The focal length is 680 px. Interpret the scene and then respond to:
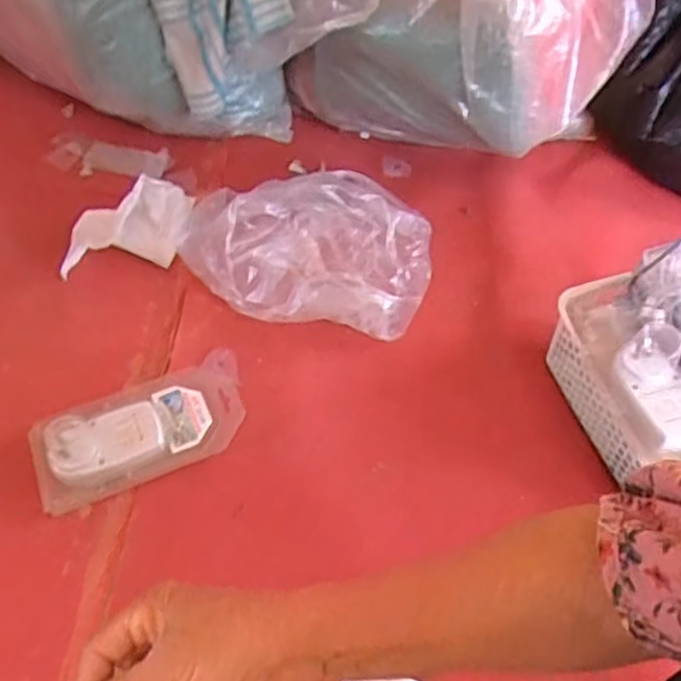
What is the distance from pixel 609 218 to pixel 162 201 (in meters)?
0.588

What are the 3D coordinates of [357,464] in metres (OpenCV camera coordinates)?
(0.016, 0.117, 0.644)

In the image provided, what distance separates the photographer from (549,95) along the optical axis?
79.3 cm

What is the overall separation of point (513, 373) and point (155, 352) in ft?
1.273

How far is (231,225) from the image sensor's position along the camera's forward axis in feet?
2.360

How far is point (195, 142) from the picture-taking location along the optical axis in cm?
91.7

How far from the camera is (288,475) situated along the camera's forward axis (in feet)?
2.098

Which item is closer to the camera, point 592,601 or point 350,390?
point 592,601

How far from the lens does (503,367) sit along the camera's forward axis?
29.29 inches

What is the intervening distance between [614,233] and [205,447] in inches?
24.14

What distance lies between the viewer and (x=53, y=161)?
90.9cm

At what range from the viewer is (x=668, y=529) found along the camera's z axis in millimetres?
265

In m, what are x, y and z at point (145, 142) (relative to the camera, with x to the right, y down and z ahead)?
(-0.264, -0.268, 0.921)

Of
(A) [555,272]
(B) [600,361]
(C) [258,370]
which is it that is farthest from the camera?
(A) [555,272]

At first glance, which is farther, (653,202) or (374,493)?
(653,202)

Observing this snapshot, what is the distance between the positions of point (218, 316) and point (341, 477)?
9.35 inches

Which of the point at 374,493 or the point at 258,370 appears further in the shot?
the point at 258,370

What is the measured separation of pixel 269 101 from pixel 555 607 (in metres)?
0.748

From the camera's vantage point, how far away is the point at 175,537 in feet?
2.023

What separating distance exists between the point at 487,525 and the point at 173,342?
14.74 inches

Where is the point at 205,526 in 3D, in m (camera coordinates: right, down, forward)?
(-0.124, 0.171, 0.622)

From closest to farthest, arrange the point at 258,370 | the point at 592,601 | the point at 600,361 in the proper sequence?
the point at 592,601 < the point at 600,361 < the point at 258,370

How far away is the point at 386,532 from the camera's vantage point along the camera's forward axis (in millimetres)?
632
